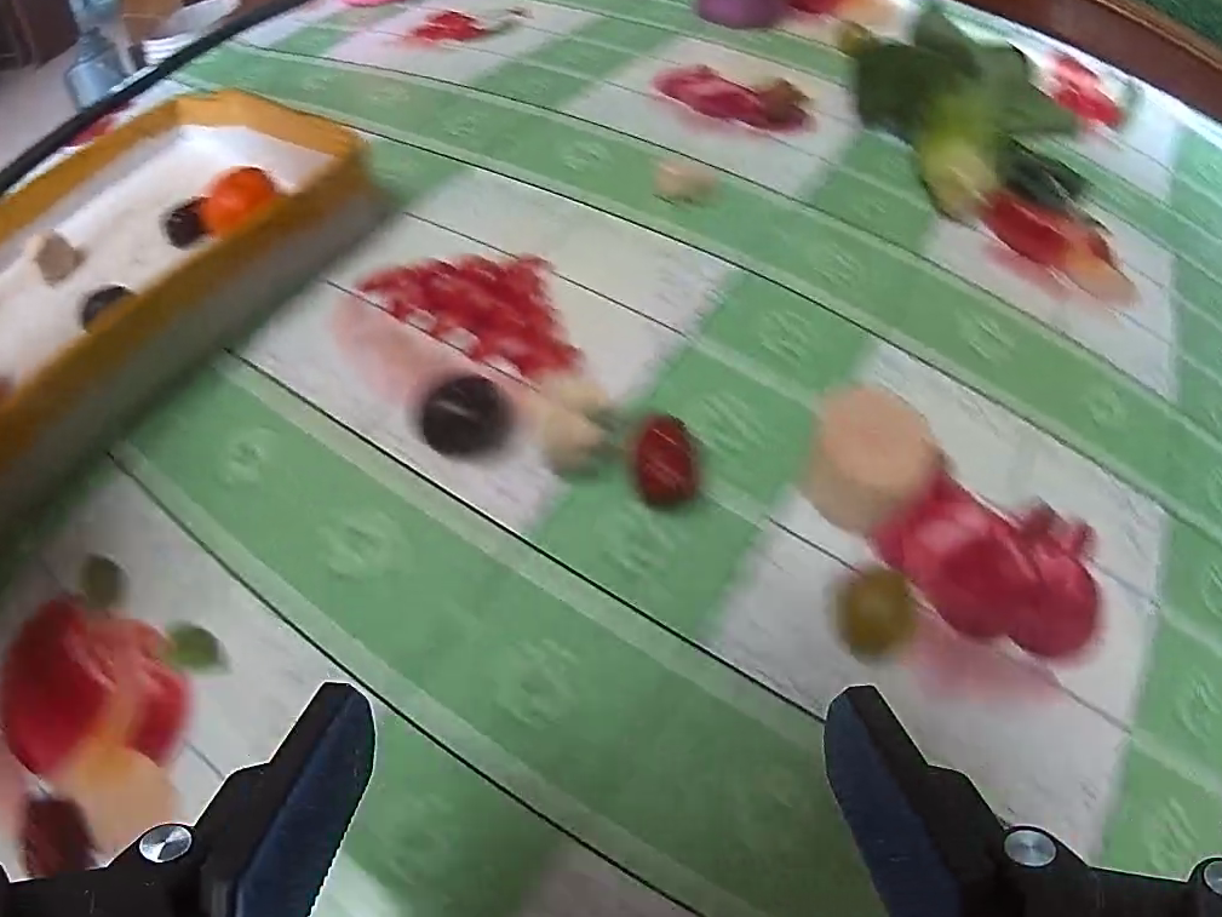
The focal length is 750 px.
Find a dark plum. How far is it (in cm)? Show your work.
Position in the image: (463, 413)
Edge pixels: (413, 416), (515, 416)
Apparent size = 515 - 413 = 102 px
Physical size ~ 3.3 cm
Distance = focal length * physical size / apparent size = 750 * 3.3 / 102 = 24.3 cm
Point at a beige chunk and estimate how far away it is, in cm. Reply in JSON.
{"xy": [872, 447], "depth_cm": 19.8}
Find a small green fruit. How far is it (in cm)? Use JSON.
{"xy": [878, 611], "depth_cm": 18.2}
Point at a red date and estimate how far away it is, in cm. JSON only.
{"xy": [666, 459], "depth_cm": 20.7}
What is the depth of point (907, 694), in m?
0.187
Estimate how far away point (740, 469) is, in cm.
22.6
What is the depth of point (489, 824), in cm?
16.9
